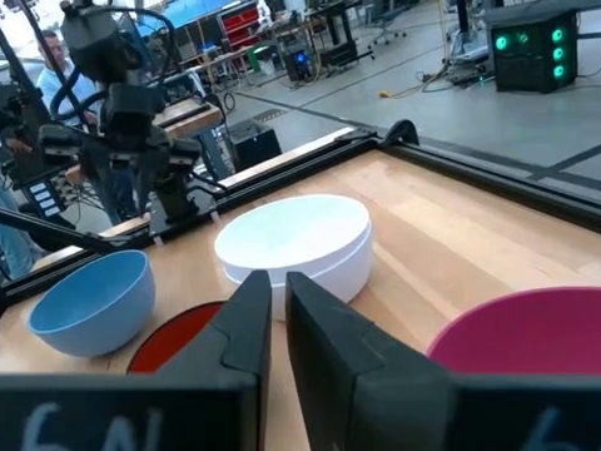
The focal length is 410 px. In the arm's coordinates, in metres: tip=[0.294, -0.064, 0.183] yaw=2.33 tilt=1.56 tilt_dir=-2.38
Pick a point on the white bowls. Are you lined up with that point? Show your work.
White bowls: at (296, 244)
Going straight down, the gripper lands: below the picture
Gap right in the picture ≈ -0.003 m
Gap up in the picture ≈ 0.338 m
Picture right, in the arm's axes = (cos(yaw), sin(yaw)) = (cos(2.33), sin(2.33)) = (-0.688, 0.725)
Picture up, in the arm's axes = (-sin(yaw), cos(yaw)) = (-0.725, -0.688)
Move = gap right × picture right + gap up × picture up = -0.003 × (-0.688, 0.725) + 0.338 × (-0.725, -0.688) = (-0.243, -0.235) m
Target = tip + move = (0.294, -0.064) + (-0.243, -0.235) = (0.051, -0.299) m
Distance to move = √((-0.243)² + (-0.235)²) = 0.338 m
Lined up (within 0.02 m)? 0.338 ≥ 0.02, so no
